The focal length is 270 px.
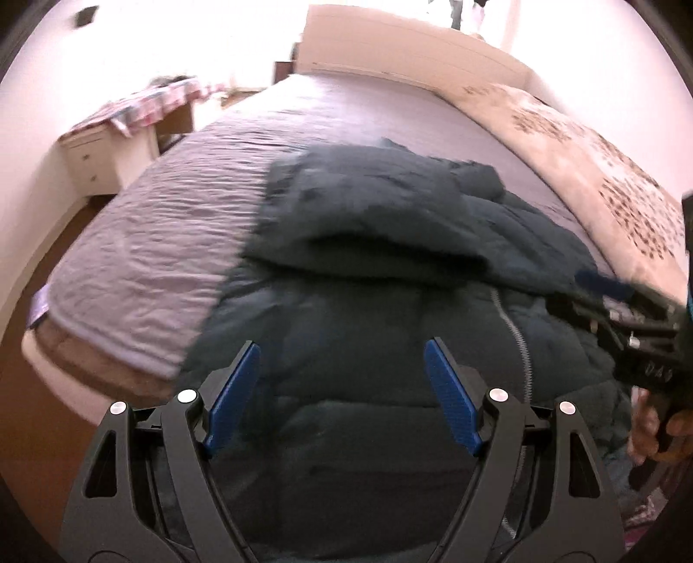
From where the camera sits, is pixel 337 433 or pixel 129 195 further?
pixel 129 195

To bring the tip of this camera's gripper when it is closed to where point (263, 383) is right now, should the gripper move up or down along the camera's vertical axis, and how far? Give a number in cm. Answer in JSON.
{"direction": "down", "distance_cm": 3.2}

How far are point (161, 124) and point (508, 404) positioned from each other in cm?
228.1

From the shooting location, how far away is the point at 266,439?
0.131 metres

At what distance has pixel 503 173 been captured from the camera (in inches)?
22.26

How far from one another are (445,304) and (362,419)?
0.368 feet

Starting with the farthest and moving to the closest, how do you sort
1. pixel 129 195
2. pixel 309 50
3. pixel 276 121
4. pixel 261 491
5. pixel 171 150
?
pixel 309 50
pixel 276 121
pixel 171 150
pixel 129 195
pixel 261 491

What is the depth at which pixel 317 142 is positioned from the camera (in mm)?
477

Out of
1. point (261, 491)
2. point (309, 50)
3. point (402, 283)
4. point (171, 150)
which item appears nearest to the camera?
point (261, 491)

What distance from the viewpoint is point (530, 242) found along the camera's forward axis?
0.288 metres

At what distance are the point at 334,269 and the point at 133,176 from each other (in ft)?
5.012

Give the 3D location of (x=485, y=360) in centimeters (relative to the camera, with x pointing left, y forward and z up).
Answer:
(-11.0, 17.6, -6.5)

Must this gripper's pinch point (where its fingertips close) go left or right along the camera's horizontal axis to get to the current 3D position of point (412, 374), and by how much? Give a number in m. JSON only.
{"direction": "right", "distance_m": 0.047}

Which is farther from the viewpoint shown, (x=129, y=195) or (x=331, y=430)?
(x=129, y=195)

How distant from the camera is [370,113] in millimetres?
706

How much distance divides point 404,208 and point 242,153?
0.355 metres

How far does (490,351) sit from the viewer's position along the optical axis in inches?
7.14

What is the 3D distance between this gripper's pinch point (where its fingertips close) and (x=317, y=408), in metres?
0.048

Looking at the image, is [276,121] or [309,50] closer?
[276,121]

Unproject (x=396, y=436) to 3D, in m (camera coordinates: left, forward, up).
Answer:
(-0.032, 0.138, -0.098)

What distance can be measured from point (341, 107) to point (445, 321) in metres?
0.791

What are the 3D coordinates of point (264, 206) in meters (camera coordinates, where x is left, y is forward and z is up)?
(0.074, 0.235, 0.065)

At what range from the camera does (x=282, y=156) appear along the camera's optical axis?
1.364ft

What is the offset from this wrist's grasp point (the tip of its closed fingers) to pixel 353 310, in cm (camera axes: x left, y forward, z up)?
(-0.7, 5.6, 1.1)

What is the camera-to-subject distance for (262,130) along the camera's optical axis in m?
0.508

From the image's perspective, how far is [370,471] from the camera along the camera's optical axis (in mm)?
125

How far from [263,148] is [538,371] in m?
0.524
